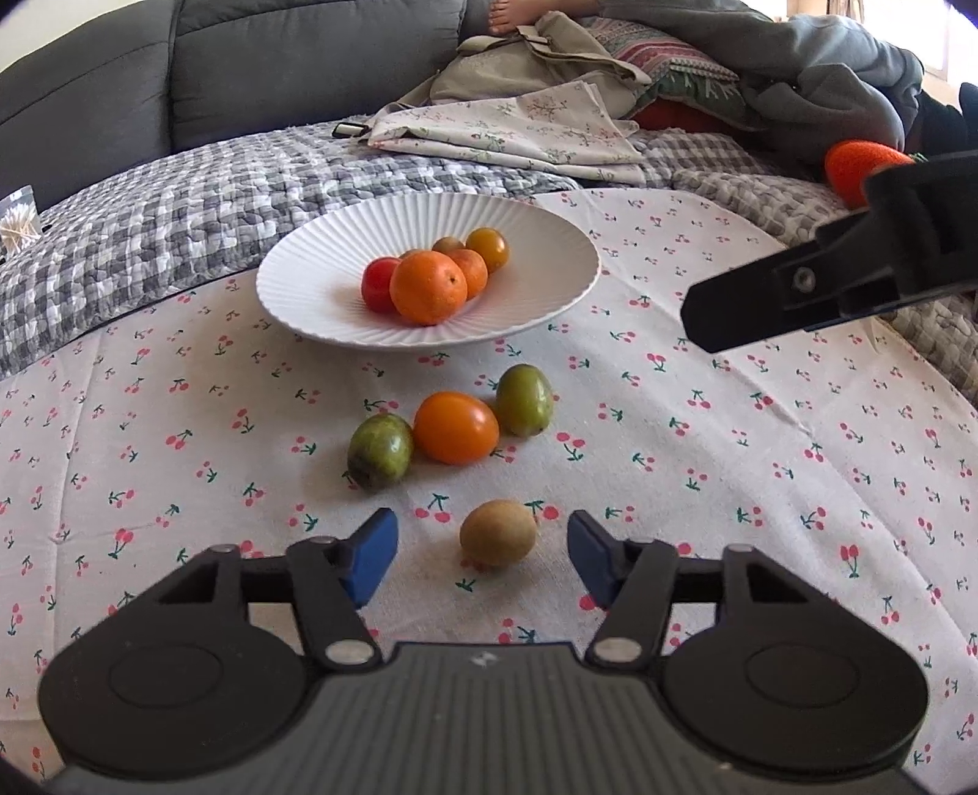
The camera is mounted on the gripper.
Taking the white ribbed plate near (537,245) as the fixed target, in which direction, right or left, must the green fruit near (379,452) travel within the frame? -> right
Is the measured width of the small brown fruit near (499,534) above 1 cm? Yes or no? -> yes
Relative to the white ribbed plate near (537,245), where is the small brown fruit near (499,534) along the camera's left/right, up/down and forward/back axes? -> 3.3 cm left, 15.9 cm down, 14.9 cm back
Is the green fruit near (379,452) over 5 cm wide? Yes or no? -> no
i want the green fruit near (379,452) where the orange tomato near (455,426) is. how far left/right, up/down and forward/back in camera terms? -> 3.0 cm right, 1.0 cm up, 1.0 cm forward
